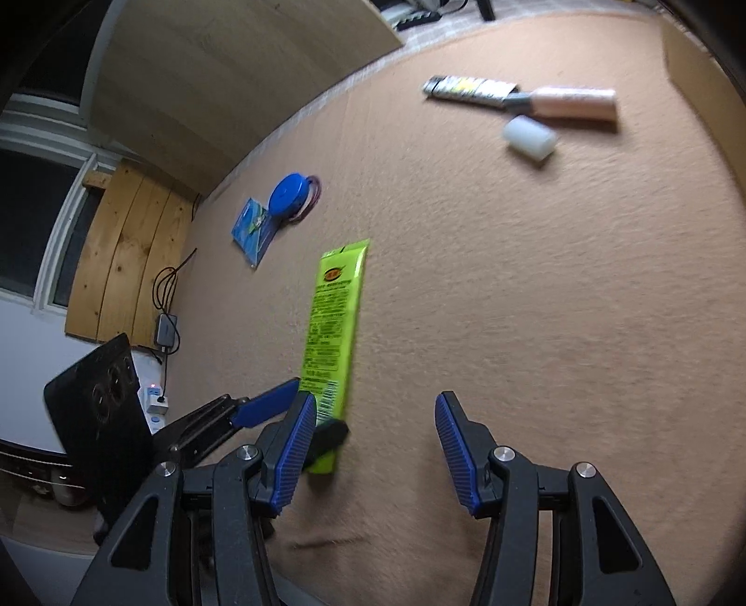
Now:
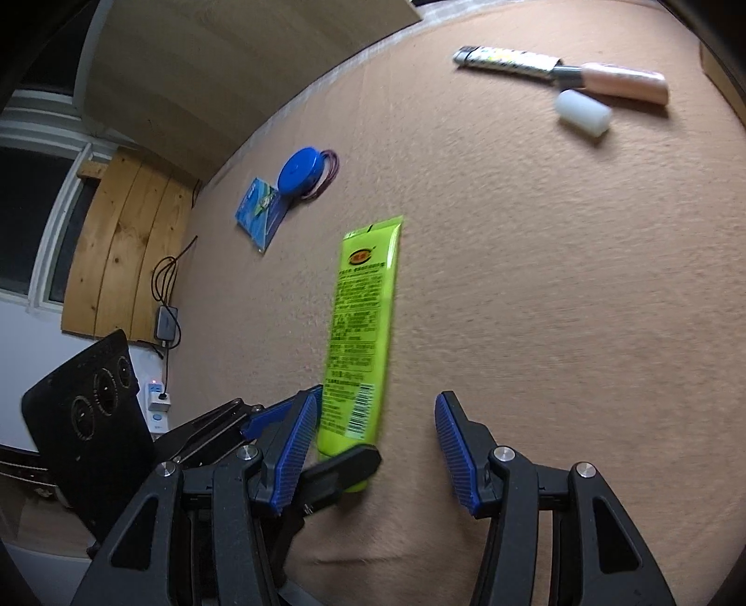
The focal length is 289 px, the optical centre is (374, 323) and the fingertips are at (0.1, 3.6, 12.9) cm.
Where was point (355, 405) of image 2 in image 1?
[322, 398]
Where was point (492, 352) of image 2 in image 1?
[434, 354]
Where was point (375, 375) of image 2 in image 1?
[339, 373]
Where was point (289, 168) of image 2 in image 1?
[279, 192]
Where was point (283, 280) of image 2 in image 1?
[271, 293]
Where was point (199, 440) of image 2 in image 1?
[191, 431]
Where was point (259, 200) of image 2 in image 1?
[253, 219]
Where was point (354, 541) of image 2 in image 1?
[325, 524]
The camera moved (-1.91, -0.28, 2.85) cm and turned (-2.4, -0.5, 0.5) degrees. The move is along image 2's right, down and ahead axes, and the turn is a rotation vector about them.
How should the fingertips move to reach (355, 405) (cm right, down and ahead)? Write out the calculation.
Same point in image 1: (322, 398)
Lens distortion: small
Without the rotation = (322, 398) rotated by (2.4, 0.5, -0.5) degrees = (326, 386)
Parallax in x = 326 − 355 = -29 px
Pixels from centre = 326 − 374 = -48 px
Depth = (focal length × move right − pixels from centre × move ahead) / parallax = (289 × (-1.91) − (-48) × 2.85) / (-29) = (-551.99 − (-136.8)) / (-29) = -415.19 / (-29) = 14.3 cm
Right of the camera ≈ -1.0 cm
Down from the camera ≈ 4.2 cm
Offset = (right, down, depth) − fingertips = (-1.0, 4.2, 14.3) − (0.1, 3.6, 12.9) = (-1.1, 0.6, 1.4) cm
Between the fingers? maybe
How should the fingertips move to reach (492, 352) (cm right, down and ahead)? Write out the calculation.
Same point in image 1: (434, 354)
Lens distortion: too large to triangulate
Depth by eye ≈ 11.8 cm
Right of the camera ≈ 5.1 cm
Down from the camera ≈ 1.3 cm
Offset = (right, down, depth) − fingertips = (5.1, 1.3, 11.8) − (0.1, 3.6, 12.9) = (5.0, -2.3, -1.1) cm
Between the fingers? no
